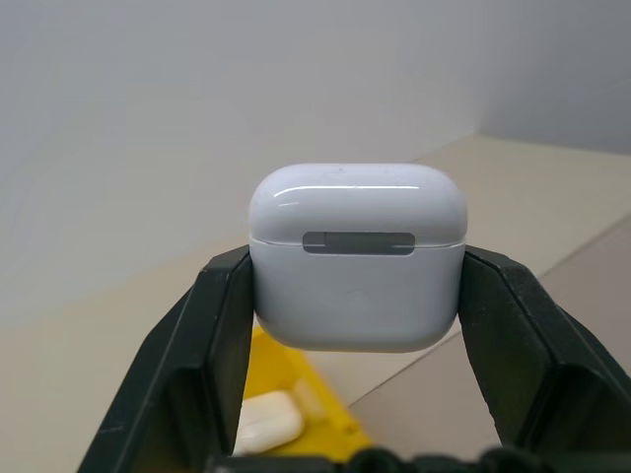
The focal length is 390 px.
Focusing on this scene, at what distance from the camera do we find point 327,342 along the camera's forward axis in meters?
0.092

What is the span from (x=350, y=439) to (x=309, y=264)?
0.152 metres

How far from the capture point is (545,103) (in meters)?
0.837

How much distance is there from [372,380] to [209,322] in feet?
0.914

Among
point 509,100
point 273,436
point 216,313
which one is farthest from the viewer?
point 509,100

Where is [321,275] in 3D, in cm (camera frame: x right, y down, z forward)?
(0.1, 0.8, 8.7)

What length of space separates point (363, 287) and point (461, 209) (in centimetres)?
2.7

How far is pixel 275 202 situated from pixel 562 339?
0.059m

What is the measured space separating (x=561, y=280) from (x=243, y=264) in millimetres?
405

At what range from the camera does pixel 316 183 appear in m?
0.085

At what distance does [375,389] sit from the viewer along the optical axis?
0.308 m

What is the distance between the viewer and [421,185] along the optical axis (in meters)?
0.083

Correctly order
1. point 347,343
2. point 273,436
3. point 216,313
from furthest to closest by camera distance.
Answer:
1. point 273,436
2. point 347,343
3. point 216,313

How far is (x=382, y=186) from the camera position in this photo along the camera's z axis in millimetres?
83

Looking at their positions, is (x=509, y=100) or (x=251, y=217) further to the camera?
(x=509, y=100)

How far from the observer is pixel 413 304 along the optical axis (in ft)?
0.286

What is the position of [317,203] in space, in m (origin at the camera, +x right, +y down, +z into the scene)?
(0.001, -0.008, 0.083)

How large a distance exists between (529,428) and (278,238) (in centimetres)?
5.9

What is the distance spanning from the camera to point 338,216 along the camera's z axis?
8.3 cm

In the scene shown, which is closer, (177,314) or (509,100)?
(177,314)

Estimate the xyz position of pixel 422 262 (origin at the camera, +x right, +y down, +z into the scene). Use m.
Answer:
(0.023, 0.005, 0.084)

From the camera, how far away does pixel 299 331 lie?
9.2cm

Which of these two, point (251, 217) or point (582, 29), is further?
point (582, 29)
